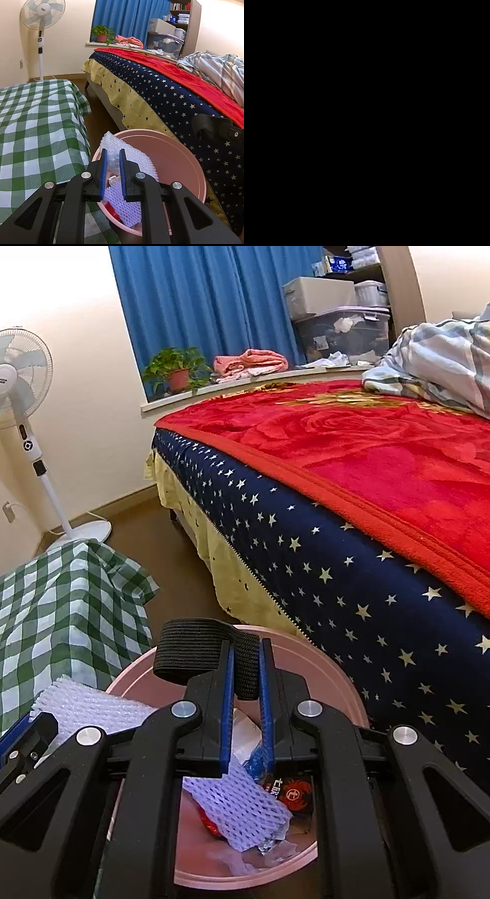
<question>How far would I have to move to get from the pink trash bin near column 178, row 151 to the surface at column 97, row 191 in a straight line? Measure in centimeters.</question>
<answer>27.7 centimeters or so.</answer>
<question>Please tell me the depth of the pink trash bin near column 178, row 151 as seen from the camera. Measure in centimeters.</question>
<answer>Close to 28.5 centimeters.</answer>
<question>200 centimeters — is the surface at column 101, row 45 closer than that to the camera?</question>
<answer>Yes.</answer>
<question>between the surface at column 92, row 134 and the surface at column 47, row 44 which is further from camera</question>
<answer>Looks like the surface at column 47, row 44.</answer>
